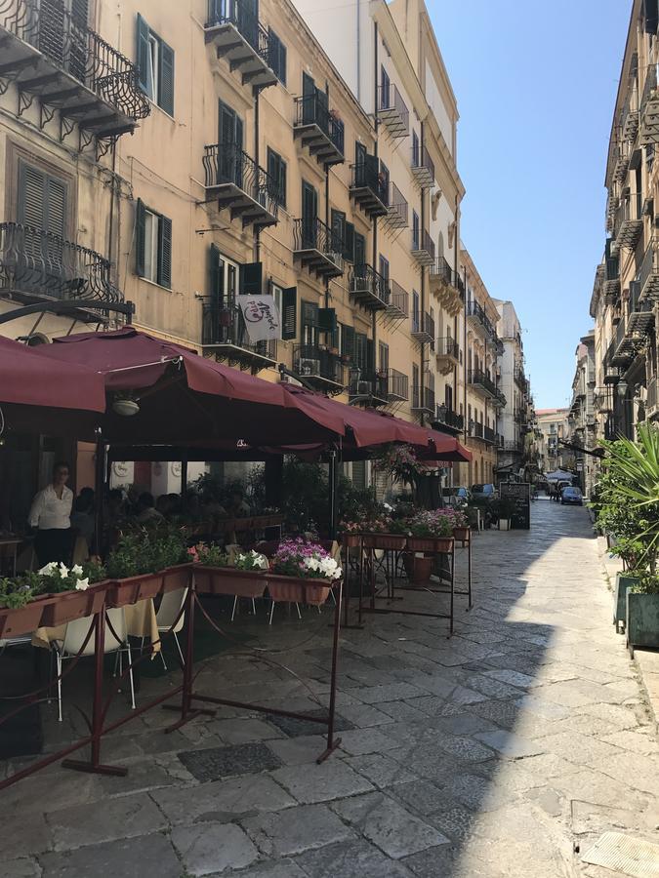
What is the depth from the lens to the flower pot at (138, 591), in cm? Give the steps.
Edges: (107, 595), (163, 584)
Actual size across the line of sight ≈ 32.5 cm
Apparent size = √((163 − 107)² + (595 − 584)²) = 57 px
Focal length ≈ 680 px
Depth = focal length × actual size ÷ apparent size = 680 × 32.5 ÷ 57 = 387.7 cm
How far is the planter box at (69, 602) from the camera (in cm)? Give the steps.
Edges: (38, 626), (108, 581)
Actual size across the line of sight ≈ 42.4 cm
Apparent size = √((108 − 38)² + (626 − 581)²) = 83 px
Depth = focal length × actual size ÷ apparent size = 680 × 42.4 ÷ 83 = 347.4 cm
